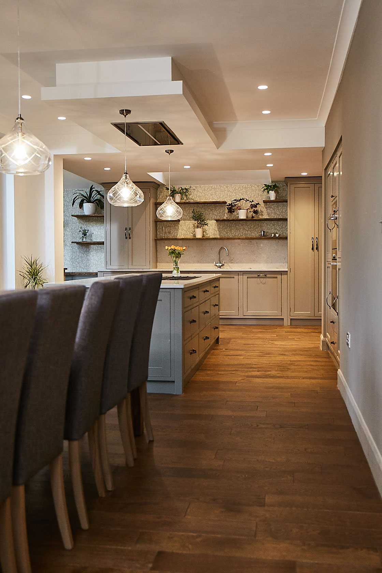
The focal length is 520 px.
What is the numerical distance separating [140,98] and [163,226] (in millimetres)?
5153

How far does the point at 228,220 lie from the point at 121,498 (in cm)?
727

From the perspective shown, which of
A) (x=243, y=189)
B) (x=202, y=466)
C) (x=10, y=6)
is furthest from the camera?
(x=243, y=189)

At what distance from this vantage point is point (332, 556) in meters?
1.77

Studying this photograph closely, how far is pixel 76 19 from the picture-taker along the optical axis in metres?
3.51

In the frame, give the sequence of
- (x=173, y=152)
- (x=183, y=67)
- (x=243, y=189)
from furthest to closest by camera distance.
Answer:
(x=243, y=189)
(x=173, y=152)
(x=183, y=67)

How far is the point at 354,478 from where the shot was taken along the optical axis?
2424 millimetres

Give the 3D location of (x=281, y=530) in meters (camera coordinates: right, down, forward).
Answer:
(0.34, 0.92, 1.94)

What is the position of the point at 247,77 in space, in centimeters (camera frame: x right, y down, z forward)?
(51, -188, 462)

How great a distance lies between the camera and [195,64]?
431 cm

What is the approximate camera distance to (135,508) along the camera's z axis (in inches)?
83.5

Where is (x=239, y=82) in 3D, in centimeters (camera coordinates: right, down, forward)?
(45, -188, 475)

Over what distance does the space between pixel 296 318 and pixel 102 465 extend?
21.1 ft

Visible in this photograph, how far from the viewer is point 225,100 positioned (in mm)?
5270

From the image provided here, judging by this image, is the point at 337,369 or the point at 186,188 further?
the point at 186,188

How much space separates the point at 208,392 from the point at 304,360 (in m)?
1.64

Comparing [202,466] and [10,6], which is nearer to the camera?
[202,466]

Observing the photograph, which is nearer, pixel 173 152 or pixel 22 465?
pixel 22 465

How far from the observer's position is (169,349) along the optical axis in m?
4.07

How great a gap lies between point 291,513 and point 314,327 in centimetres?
617

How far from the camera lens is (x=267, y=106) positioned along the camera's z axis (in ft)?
18.2

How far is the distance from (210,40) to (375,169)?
6.47 ft

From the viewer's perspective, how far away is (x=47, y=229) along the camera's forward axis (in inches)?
268
